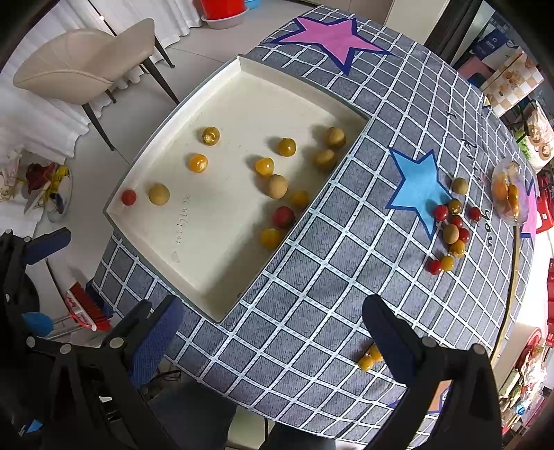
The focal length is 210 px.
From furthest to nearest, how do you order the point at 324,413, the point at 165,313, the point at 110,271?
the point at 110,271
the point at 324,413
the point at 165,313

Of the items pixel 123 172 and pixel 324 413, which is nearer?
pixel 324 413

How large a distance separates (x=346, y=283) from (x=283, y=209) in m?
0.109

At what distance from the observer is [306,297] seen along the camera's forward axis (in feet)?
0.747

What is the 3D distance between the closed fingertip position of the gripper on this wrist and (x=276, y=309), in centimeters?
11.0

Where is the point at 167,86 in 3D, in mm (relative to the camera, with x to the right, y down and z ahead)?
(-466, -668, 693)

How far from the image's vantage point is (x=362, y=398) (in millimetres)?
211

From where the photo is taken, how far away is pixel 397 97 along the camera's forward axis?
24.2cm

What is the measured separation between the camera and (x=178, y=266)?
9.27 inches

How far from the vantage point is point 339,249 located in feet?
0.756

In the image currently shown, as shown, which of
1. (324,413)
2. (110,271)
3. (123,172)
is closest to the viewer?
(324,413)

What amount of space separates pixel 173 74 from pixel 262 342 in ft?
4.510

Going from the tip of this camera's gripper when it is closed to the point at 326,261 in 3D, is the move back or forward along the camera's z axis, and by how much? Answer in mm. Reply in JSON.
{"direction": "forward", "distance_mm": 101}

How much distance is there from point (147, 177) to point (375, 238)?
0.300 metres

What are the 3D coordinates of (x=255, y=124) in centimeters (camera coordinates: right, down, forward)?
(-2.1, -14.1, 24.3)

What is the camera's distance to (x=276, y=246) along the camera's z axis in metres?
0.219

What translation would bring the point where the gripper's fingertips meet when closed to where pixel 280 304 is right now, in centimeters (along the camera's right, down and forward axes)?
(0.9, 4.0, 10.1)

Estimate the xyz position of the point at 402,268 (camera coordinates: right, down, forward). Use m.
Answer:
(0.161, 0.040, 0.224)

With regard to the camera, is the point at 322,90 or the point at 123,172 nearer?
the point at 322,90

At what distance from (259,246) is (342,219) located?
0.098 meters

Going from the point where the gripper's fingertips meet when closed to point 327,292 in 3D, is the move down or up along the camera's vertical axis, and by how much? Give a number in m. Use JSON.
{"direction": "down", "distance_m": 0.027}

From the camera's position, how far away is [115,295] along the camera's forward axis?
0.236m

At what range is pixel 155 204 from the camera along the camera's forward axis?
8.88 inches

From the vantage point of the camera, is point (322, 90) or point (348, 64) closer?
point (322, 90)

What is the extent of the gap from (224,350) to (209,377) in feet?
0.165

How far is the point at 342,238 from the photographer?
0.756 ft

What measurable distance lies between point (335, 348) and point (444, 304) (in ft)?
0.569
